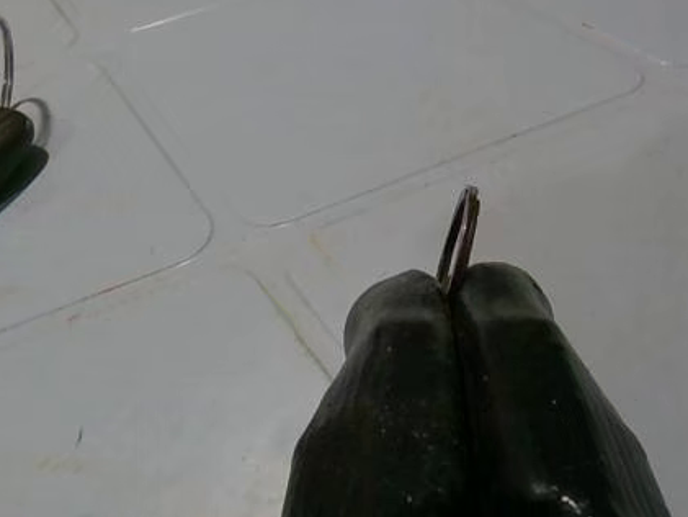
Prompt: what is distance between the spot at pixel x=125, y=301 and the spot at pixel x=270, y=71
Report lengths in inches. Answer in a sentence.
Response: In the real scene, the spot at pixel x=125, y=301 and the spot at pixel x=270, y=71 are separated by 3 inches, point to point.

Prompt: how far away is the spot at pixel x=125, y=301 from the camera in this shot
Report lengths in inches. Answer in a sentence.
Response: Measured from the camera, the spot at pixel x=125, y=301 is 5 inches away.

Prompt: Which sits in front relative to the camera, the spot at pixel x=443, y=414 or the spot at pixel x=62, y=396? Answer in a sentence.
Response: Looking at the spot at pixel x=443, y=414 and the spot at pixel x=62, y=396, what sits nearer the lens is the spot at pixel x=443, y=414.

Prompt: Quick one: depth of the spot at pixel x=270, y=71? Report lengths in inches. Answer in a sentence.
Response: The camera is separated from the spot at pixel x=270, y=71 by 8 inches.

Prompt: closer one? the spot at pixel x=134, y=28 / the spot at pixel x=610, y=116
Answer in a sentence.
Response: Measured from the camera, the closer of the spot at pixel x=134, y=28 and the spot at pixel x=610, y=116 is the spot at pixel x=610, y=116.

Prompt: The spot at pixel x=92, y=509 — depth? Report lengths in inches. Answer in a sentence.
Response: From where the picture was taken, the spot at pixel x=92, y=509 is about 4 inches away.

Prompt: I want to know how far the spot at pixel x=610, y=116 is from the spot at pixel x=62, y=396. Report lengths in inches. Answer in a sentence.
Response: The spot at pixel x=610, y=116 and the spot at pixel x=62, y=396 are 5 inches apart.

